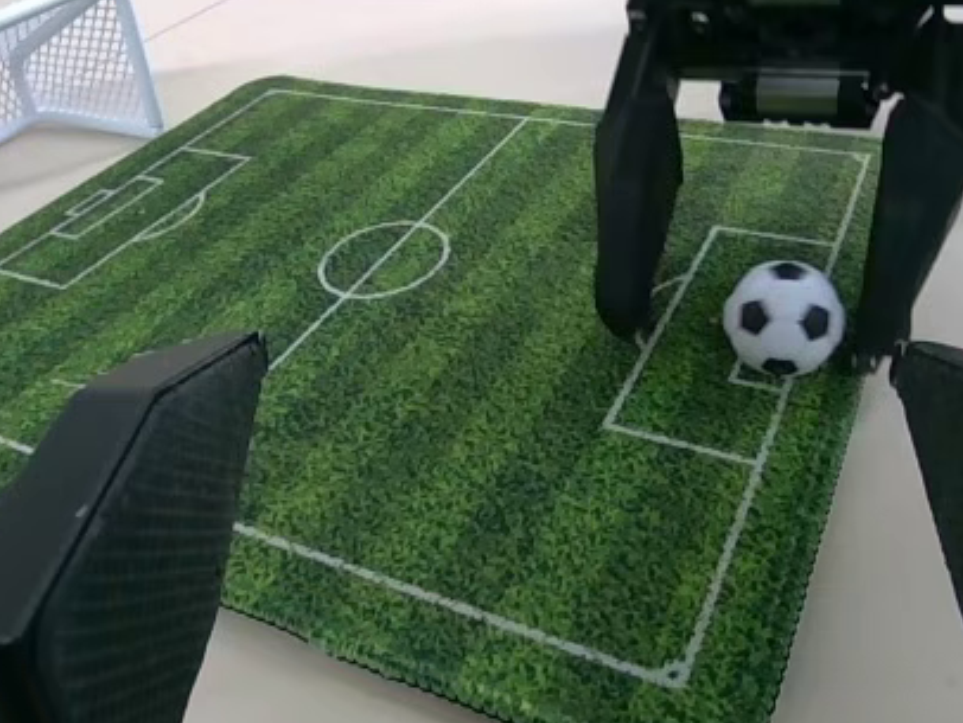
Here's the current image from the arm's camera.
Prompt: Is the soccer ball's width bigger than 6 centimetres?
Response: no

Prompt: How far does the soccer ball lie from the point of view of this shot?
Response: 18.4 centimetres

